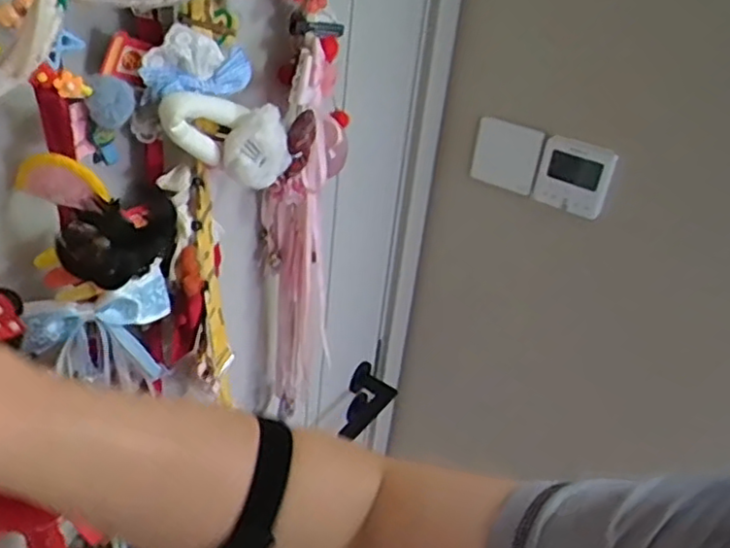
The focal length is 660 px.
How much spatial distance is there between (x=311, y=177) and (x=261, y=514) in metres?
0.330

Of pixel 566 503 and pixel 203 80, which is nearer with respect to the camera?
pixel 566 503

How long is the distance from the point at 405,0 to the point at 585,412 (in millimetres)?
784

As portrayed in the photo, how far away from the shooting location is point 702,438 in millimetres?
1150

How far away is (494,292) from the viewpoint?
1.067 m

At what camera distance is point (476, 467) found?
4.165ft

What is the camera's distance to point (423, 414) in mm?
1244

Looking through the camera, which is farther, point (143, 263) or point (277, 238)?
point (277, 238)

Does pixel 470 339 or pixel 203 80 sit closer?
pixel 203 80

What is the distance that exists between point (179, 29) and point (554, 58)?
1.345ft

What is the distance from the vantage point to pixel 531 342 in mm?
1112

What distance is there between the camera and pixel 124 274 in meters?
0.429

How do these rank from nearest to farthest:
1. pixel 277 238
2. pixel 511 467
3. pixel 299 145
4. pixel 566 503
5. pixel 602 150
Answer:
1. pixel 566 503
2. pixel 299 145
3. pixel 277 238
4. pixel 602 150
5. pixel 511 467

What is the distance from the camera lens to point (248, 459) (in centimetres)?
35.5

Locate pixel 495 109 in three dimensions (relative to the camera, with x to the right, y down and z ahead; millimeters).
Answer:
(170, -214, 862)

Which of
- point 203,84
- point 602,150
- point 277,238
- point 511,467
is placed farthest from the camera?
point 511,467

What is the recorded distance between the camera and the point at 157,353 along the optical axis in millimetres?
572

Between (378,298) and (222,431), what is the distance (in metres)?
0.698

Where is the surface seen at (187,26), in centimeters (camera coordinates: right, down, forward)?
(-11.5, -16.1, 43.2)

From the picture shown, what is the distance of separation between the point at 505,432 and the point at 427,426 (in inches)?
5.66

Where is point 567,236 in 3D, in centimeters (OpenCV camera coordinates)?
(28.0, -5.2, 91.8)

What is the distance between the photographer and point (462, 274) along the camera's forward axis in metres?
1.067

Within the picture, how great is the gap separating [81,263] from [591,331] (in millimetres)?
849
